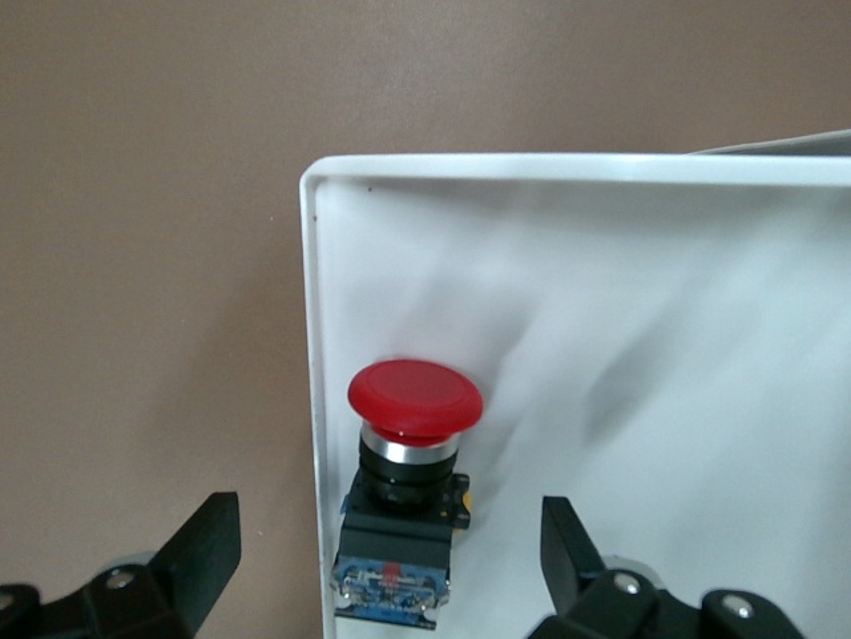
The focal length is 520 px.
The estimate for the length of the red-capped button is 42 millimeters.
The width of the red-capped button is 29 millimeters.
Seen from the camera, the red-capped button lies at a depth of 159 millimeters.
